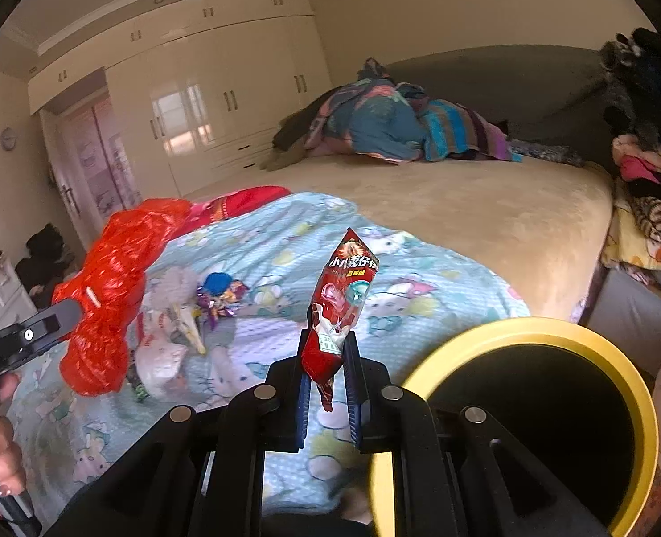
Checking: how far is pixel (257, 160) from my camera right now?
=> Roughly 109.5 inches.
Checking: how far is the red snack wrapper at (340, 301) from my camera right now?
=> Roughly 5.0 inches.
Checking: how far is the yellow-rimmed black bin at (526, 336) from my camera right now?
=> Roughly 8.5 inches.
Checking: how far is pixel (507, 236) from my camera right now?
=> Roughly 16.7 inches.
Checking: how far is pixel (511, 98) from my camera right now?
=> Roughly 40.2 inches.
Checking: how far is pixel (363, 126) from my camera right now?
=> Roughly 38.1 inches.
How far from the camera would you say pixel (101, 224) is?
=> The camera is 102.4 inches from pixel (101, 224).
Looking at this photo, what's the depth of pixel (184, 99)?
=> Close to 83.0 inches.
